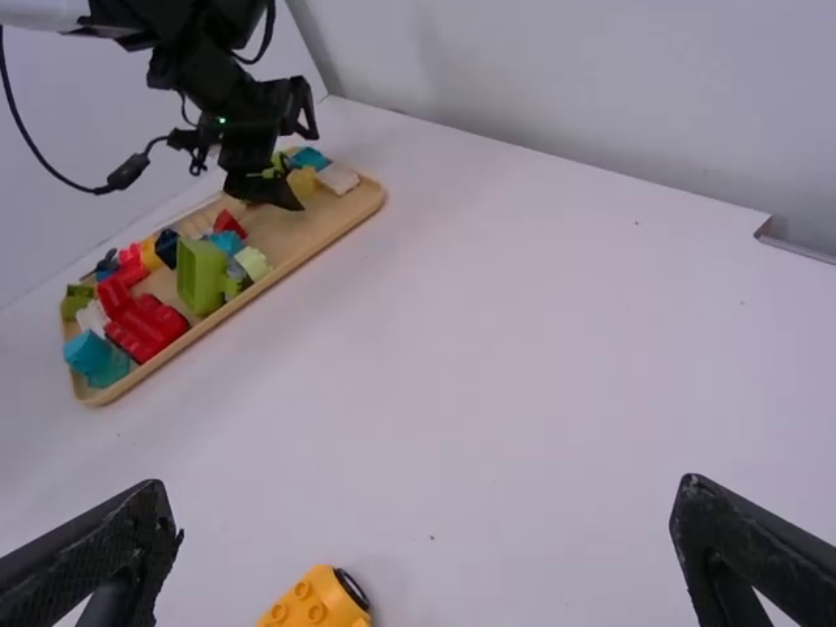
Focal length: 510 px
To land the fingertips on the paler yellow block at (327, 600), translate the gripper 4.9 centimeters to the left, 17.2 centimeters down and 10.3 centimeters forward.
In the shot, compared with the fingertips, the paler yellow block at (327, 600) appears lower.
